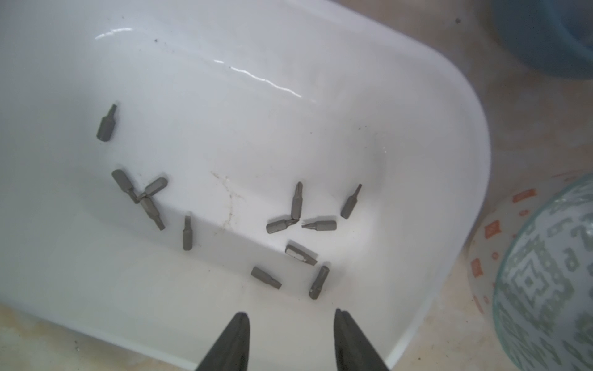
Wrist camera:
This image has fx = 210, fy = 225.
Input: So how far is the surface at column 156, row 159 from the surface at column 346, row 12?
Output: 144 mm
Input: Distance of the surface at column 224, row 186 from the lens?
Output: 152 mm
Input: The surface at column 255, row 359 or the surface at column 88, row 148: which one is farther away from the camera?
Output: The surface at column 88, row 148
Input: in the picture how much farther away the surface at column 92, row 269 is than the surface at column 346, row 12
Output: 46 mm
Input: Pick the farther one: the surface at column 156, row 159 or the surface at column 175, row 359.
Output: The surface at column 156, row 159
